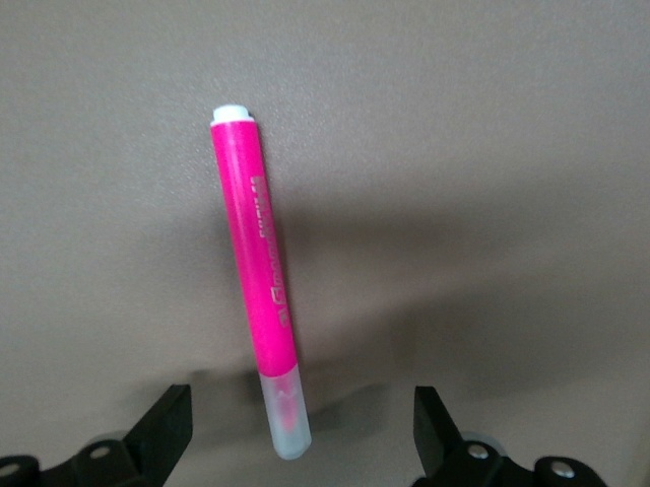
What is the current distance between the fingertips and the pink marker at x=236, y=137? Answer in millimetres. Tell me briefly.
107 mm away.
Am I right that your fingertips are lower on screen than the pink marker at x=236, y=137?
Yes.
